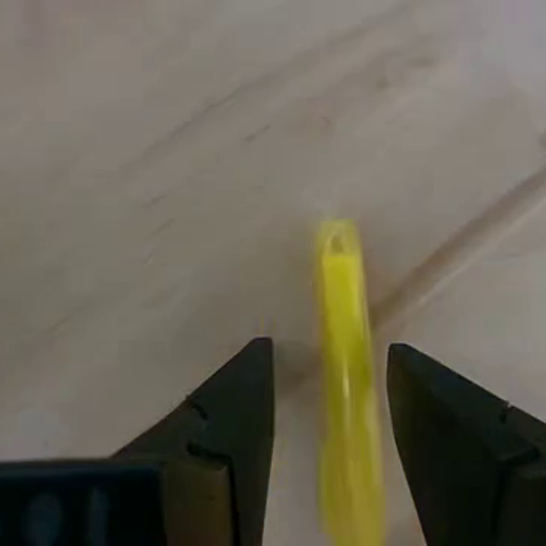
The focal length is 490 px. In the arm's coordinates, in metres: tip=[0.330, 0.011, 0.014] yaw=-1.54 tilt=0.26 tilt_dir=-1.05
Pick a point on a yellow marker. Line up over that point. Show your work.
Yellow marker: at (343, 372)
Spot straight below the gripper: (337, 363)
Gap right in the image ≈ 0.001 m
Gap up in the image ≈ -0.002 m
Image right, in the arm's axes = (cos(yaw), sin(yaw)) = (cos(-1.54), sin(-1.54)) = (0.031, -1.000)
Image up, in the arm's axes = (-sin(yaw), cos(yaw)) = (1.000, 0.031)
Move = gap right × image right + gap up × image up = 0.001 × (0.031, -1.000) + (-0.002) × (1.000, 0.031) = (-0.002, -0.001) m
New position = tip + move = (0.330, 0.011) + (-0.002, -0.001) = (0.328, 0.010) m
Distance to move = √((-0.002)² + (-0.001)²) = 0.002 m
Lined up already (within 0.02 m)? 0.002 < 0.02, so yes
